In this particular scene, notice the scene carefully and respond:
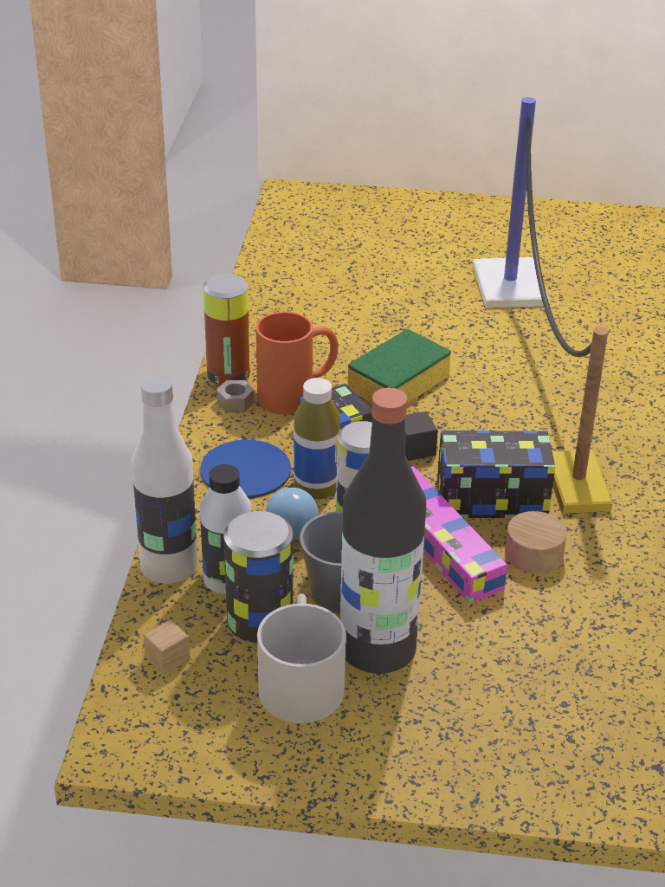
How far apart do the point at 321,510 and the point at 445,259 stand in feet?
1.877

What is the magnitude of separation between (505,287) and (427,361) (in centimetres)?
24.5

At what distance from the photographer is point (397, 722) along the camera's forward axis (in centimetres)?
136.6

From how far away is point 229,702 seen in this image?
138.3cm

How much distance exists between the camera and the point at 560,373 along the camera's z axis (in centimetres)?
182.5

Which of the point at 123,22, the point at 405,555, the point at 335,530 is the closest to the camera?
the point at 405,555

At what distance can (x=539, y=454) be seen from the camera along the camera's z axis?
157.5 centimetres

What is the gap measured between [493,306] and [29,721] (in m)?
1.070

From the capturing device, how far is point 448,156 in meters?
2.168

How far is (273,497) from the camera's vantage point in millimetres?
1548

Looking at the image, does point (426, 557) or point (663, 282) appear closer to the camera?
point (426, 557)

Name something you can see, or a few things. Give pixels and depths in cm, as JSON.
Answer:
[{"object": "bottle", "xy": [316, 440], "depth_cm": 157.3}, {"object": "sponge", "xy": [400, 366], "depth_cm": 176.2}]

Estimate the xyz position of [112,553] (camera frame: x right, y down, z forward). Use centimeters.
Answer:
(-41.2, 20.7, 274.6)

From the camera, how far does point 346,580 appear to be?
4.486ft

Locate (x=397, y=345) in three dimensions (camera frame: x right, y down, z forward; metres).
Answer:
(0.080, -0.121, 1.799)

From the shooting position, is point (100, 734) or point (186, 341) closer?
point (100, 734)

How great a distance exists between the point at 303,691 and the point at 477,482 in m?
0.348

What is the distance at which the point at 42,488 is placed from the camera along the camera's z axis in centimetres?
289.4
